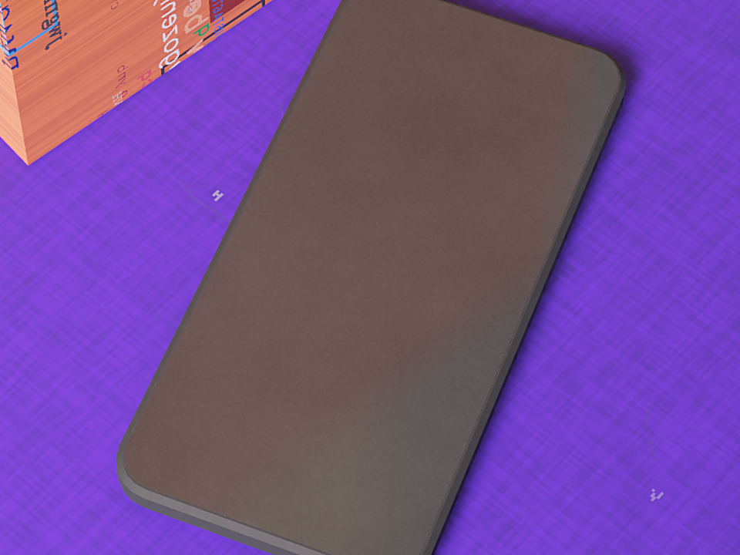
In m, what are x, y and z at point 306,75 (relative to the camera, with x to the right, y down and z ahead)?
(-0.016, -0.050, 0.668)

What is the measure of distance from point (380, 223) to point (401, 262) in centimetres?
1.2

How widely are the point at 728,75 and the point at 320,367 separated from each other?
0.137m

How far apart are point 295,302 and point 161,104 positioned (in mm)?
72

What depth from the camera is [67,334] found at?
2.091 ft

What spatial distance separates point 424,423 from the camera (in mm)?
617

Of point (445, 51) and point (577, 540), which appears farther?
point (445, 51)

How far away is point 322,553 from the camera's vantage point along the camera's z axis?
1.967 feet

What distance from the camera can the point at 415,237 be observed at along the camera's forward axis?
0.643 m

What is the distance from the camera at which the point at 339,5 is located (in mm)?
680

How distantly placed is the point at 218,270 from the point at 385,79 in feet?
0.226

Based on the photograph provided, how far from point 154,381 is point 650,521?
11.8 cm

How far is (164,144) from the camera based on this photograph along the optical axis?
0.666 m

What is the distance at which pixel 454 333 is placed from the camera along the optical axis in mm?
629

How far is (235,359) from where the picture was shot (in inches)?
24.60

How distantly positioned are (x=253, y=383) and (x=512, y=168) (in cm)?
8.6

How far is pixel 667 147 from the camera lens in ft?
2.190

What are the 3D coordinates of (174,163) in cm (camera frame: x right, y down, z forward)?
(-4.8, -2.8, 66.3)

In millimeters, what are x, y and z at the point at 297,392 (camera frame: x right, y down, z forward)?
(-17, 27, 620)

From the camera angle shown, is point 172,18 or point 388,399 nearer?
point 388,399

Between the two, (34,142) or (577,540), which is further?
(34,142)
